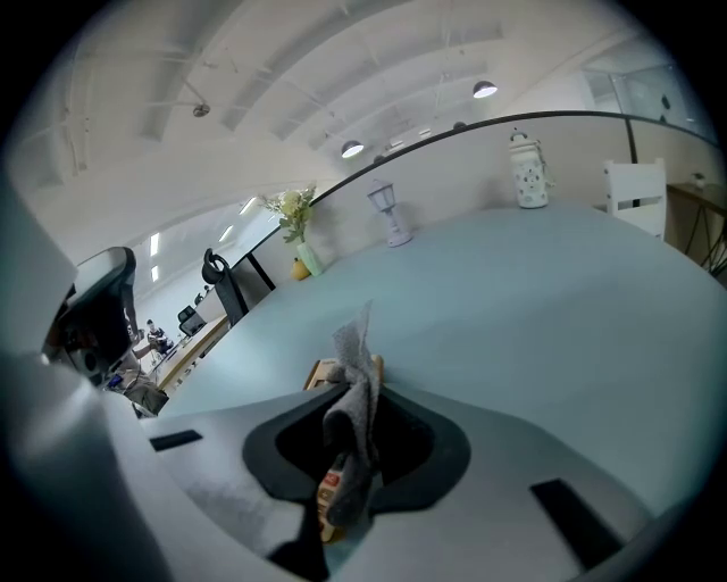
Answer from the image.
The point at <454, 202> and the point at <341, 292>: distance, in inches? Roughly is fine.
About 17 inches
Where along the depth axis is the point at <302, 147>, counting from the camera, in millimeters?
About 3557 millimeters
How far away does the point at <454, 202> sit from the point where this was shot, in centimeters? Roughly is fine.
About 45 centimeters
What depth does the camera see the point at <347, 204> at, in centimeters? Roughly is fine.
About 56 centimeters
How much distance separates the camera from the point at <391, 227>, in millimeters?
About 469 millimeters
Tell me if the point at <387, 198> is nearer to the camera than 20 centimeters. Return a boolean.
False
